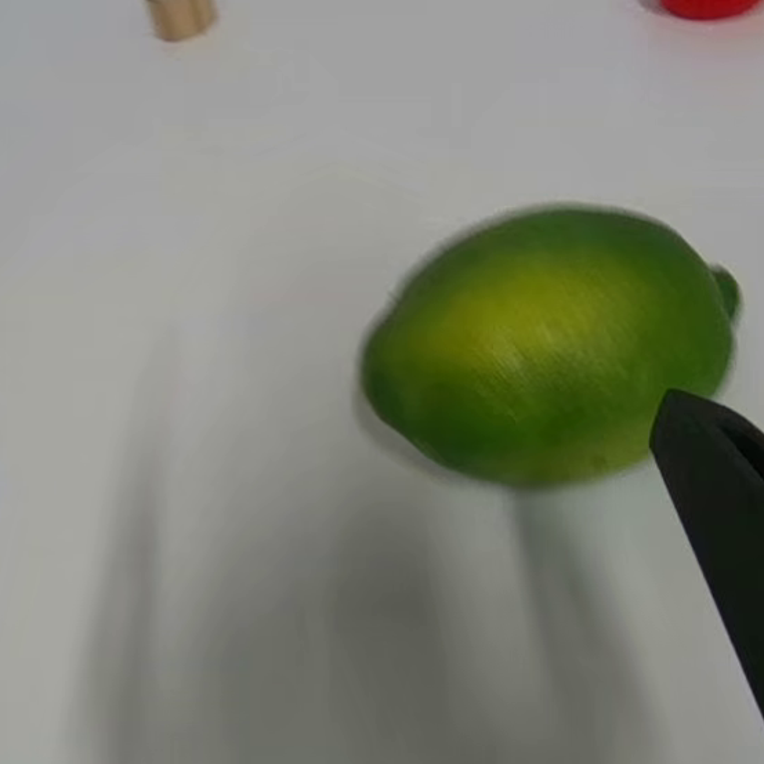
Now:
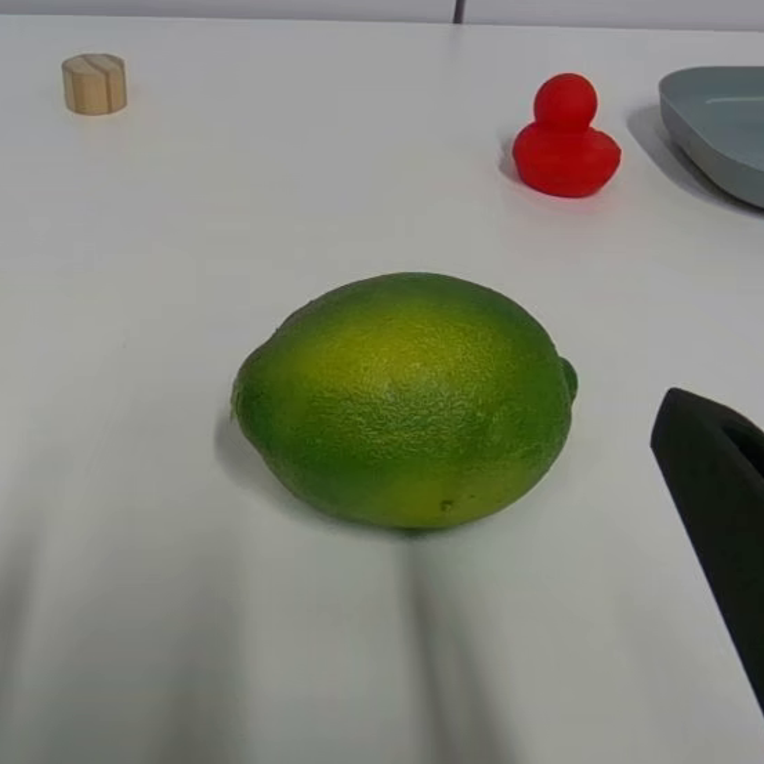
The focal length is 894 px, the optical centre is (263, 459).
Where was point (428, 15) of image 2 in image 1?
out of view
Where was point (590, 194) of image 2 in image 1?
[750, 7]
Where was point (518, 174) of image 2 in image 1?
[659, 2]
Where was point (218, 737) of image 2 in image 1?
[388, 730]
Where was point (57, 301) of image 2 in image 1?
[175, 270]
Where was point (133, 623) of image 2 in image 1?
[293, 618]
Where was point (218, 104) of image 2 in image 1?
out of view
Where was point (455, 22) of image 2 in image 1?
out of view
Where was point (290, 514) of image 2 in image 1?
[436, 478]
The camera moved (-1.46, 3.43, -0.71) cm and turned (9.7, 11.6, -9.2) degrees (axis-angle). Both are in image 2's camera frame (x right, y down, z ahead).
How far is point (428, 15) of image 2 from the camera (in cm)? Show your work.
Same point in image 1: out of view, so can't triangulate
Depth by eye ≈ 57.8 cm
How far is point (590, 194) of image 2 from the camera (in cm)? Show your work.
Same point in image 1: (750, 7)
Lens distortion: small
With the camera's turn undone = (750, 7) rotated by (-9.7, -11.6, 9.2) degrees = (560, 269)
Shift in y = 269 − 194 = 75 px
Pixels from centre = 269 − 459 = -190 px
Depth = (focal length × move down − pixels from centre × move ahead) ÷ shift = (894 × 3.43 − (-190) × (-0.71)) ÷ 75 = (3066.42 − 134.9) ÷ 75 = 2931.52 ÷ 75 = 39.1 cm
